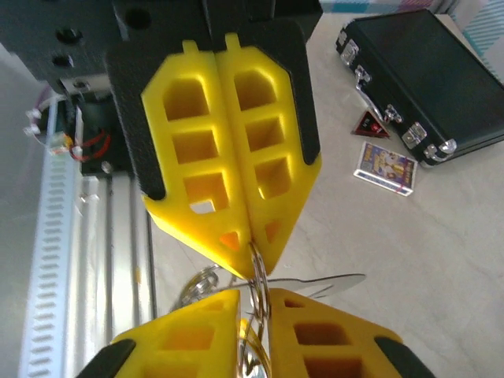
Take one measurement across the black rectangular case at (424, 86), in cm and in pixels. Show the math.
True span ≈ 30.5 cm
Edges: (358, 18), (483, 146)
Span in the image = √((483 − 358)² + (146 − 18)²) = 179 px
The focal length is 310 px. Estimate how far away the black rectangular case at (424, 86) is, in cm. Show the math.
Distance from the camera = focal length × true span ÷ span in the image = 310 × 30.5 ÷ 179 = 52.8 cm
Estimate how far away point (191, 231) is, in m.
0.080
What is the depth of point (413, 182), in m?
0.465
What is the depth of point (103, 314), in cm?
34.5
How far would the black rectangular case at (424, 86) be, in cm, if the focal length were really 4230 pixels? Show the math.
Distance from the camera = focal length × true span ÷ span in the image = 4230 × 30.5 ÷ 179 = 720.8 cm
